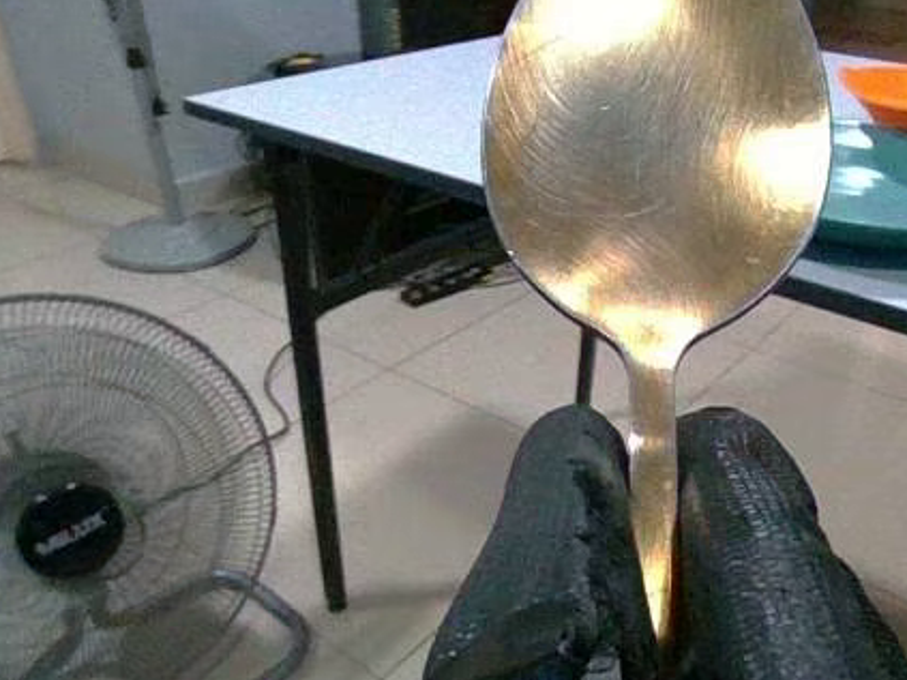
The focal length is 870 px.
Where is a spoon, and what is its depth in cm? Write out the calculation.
Location: (655, 140)
Edge pixels: (486, 191), (768, 292)
Size in pixels = √((768 - 486)² + (292 - 191)²) = 300 px
Actual size ≈ 4.1 cm
Depth = focal length · actual size / size in pixels = 870 · 4.1 / 300 = 11.9 cm
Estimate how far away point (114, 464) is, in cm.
86.8
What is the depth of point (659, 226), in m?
0.11
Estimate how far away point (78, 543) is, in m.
0.83
